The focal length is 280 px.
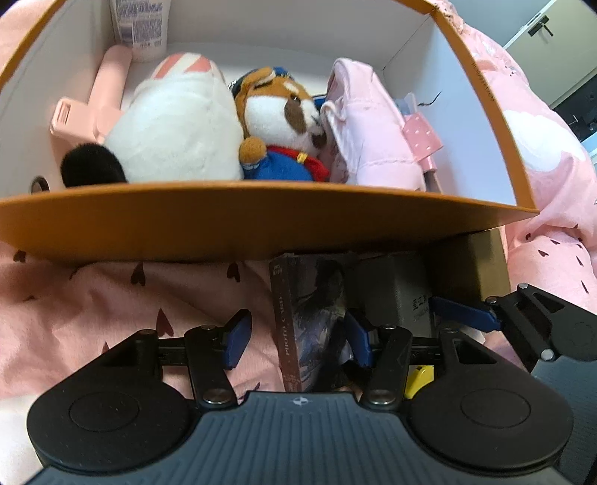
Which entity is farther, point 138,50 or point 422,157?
point 138,50

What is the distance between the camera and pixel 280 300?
0.160 m

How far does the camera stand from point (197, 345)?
8.7cm

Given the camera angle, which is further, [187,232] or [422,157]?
[422,157]

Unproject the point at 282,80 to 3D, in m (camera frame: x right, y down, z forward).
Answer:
(-0.011, -0.110, 0.159)

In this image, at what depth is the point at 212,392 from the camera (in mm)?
61

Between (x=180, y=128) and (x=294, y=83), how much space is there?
0.094 meters

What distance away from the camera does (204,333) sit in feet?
0.321

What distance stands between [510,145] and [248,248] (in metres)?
0.192

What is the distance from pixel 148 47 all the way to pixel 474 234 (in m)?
0.301

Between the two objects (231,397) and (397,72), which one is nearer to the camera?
(231,397)

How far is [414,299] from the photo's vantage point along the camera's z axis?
0.537ft

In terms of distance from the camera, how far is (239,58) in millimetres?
212

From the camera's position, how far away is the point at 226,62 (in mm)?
206

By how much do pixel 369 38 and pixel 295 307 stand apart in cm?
26.8

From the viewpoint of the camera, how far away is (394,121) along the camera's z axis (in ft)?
0.430

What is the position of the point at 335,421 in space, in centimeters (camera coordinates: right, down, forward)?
(0.8, 3.8, 5.2)
